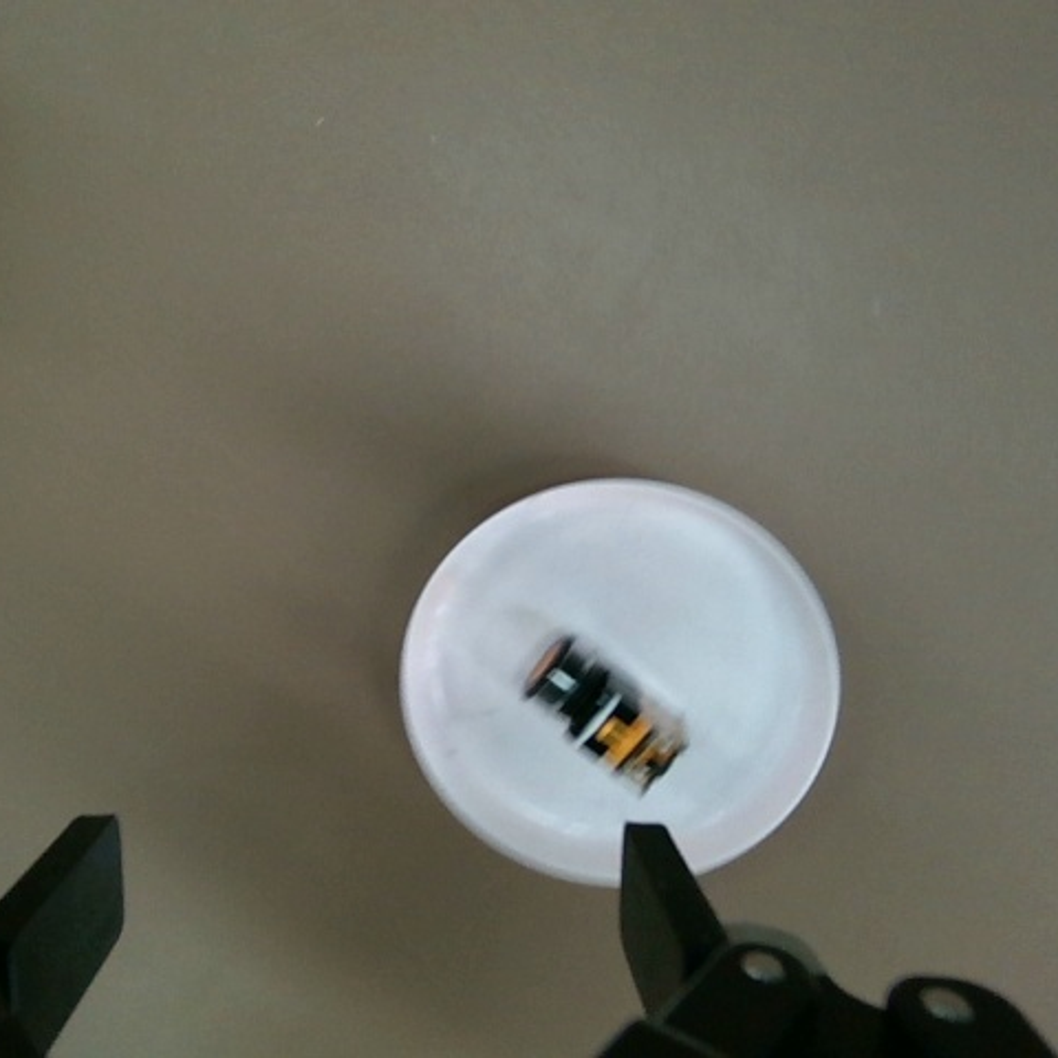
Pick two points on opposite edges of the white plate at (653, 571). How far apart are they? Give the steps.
Real span ≈ 18.6 cm
Opposite edges: (404, 712), (835, 648)
Apparent span = √((835 − 404)² + (712 − 648)²) = 436 px
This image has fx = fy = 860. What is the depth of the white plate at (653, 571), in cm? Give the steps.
Depth = focal length × real span / apparent span = 860 × 18.6 / 436 = 36.7 cm
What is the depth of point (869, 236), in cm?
33.0
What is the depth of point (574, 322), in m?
0.35
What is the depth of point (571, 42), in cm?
33.5
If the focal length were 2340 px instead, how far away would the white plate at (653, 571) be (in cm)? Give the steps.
Depth = focal length × real span / apparent span = 2340 × 18.6 / 436 = 99.8 cm
